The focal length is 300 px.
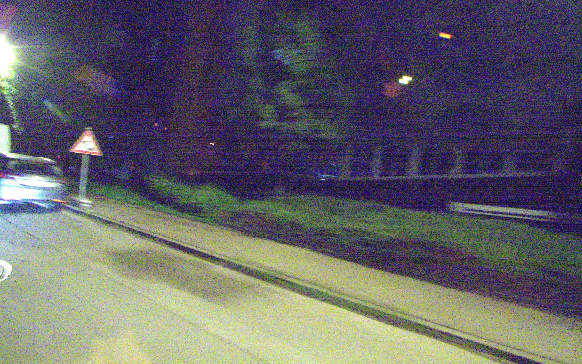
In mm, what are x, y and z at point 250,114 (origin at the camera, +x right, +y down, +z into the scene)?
(-1518, -2616, 10764)

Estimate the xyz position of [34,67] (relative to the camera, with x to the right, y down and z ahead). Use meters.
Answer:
(-13.10, -5.98, 15.20)

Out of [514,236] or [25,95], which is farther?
[25,95]

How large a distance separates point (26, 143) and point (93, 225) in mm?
20444

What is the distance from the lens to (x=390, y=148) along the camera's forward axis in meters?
21.5

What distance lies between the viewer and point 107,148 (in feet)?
54.9

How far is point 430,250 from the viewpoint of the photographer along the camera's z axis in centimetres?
724

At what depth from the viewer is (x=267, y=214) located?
10069mm

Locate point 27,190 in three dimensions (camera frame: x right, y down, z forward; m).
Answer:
(-6.63, 0.00, 7.48)

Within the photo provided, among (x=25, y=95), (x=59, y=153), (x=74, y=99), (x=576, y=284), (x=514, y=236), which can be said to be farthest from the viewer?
(x=25, y=95)

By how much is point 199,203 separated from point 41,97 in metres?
11.4

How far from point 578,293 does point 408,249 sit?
314cm

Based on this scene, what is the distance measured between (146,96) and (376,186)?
15697mm

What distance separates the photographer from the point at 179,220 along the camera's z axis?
972cm

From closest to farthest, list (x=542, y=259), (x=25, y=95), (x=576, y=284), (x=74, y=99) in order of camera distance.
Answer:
(x=576, y=284) < (x=542, y=259) < (x=74, y=99) < (x=25, y=95)

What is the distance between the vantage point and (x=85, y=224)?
776cm

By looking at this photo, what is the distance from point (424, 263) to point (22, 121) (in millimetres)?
23406

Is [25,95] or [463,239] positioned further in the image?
[25,95]

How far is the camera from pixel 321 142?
9597 millimetres

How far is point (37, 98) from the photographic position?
49.9 ft

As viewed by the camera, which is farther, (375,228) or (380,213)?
(380,213)

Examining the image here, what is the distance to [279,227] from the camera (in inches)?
371

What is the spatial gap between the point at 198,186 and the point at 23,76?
1529 centimetres
